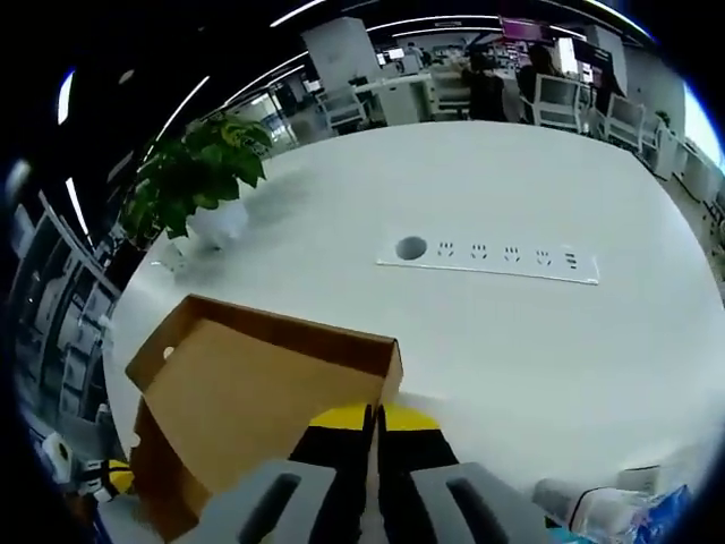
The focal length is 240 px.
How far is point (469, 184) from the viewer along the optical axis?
14.23 inches

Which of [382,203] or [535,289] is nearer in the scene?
[535,289]

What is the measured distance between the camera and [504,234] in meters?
0.277

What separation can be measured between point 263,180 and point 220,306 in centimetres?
67.9

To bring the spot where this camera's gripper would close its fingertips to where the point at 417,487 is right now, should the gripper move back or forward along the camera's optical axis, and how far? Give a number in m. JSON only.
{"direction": "back", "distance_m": 0.079}

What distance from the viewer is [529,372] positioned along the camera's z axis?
0.583 feet

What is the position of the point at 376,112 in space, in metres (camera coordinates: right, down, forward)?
(0.048, -2.287, 2.455)

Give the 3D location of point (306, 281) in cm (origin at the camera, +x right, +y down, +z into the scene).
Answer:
(-9.4, -1.3, 32.9)

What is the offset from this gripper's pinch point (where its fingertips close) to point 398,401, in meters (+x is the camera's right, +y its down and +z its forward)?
(0.012, 0.046, 0.075)

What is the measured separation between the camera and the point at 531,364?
18.1 centimetres

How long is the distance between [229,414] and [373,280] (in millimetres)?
218

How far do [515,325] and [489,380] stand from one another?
0.062 m

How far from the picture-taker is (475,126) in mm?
533

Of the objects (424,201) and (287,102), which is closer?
(424,201)

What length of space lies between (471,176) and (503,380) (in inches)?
13.88

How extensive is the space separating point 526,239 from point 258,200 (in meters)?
0.655

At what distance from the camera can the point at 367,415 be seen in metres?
0.097

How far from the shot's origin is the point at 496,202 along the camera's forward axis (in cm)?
31.7

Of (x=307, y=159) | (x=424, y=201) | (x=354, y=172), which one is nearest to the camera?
(x=424, y=201)

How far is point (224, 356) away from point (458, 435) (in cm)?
23.5

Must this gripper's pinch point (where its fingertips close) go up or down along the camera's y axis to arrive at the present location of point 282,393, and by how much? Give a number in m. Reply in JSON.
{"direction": "down", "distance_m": 0.025}

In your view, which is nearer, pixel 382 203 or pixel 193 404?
pixel 193 404

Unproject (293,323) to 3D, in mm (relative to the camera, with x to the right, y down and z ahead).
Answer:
(-58, 24, 168)

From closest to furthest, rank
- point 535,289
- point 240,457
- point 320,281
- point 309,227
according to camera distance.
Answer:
1. point 240,457
2. point 535,289
3. point 320,281
4. point 309,227

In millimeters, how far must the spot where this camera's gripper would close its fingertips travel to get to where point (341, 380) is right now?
52

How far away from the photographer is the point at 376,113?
2.464m

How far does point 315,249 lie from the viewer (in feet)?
1.200
